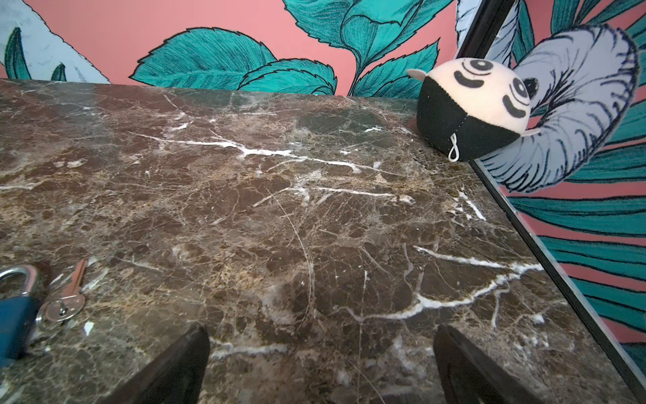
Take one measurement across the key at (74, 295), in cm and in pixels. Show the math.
True span ≈ 2.0 cm
Opposite edges: (64, 287), (85, 304)
Span in pixels = √((85 - 64)² + (304 - 287)²) = 27 px
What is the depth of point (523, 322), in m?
0.174
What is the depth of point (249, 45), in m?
0.354
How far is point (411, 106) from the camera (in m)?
0.369
